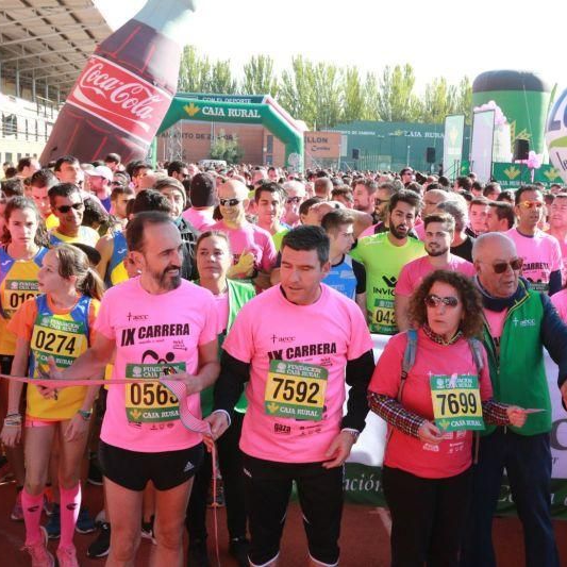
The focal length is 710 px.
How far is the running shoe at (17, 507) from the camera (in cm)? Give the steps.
Edge pixels: (18, 489), (19, 521)
Real size parallel to the image plane ≈ 20.8 cm
Size in pixels = √((19 − 18)² + (521 − 489)²) = 32 px
Depth = focal length × real size / size in pixels = 710 × 20.8 / 32 = 461.5 cm
